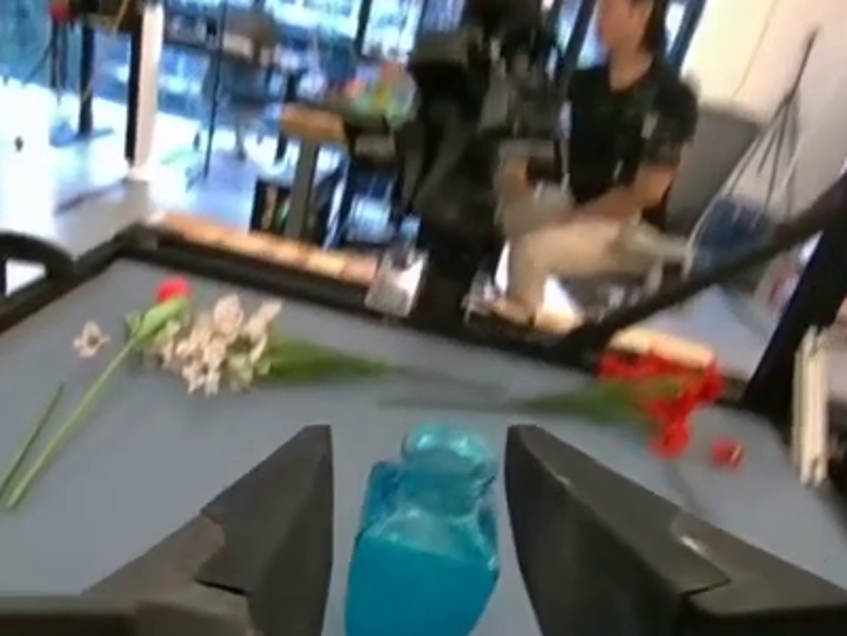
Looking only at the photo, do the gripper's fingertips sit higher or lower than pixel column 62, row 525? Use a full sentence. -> In the photo, the gripper's fingertips appear higher than pixel column 62, row 525.
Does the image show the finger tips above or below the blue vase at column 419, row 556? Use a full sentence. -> In the image, the finger tips are above the blue vase at column 419, row 556.
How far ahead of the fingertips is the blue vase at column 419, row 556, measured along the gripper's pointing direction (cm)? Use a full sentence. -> Along the tool axis, the blue vase at column 419, row 556 sits beyond the tool tip by 16 centimeters.
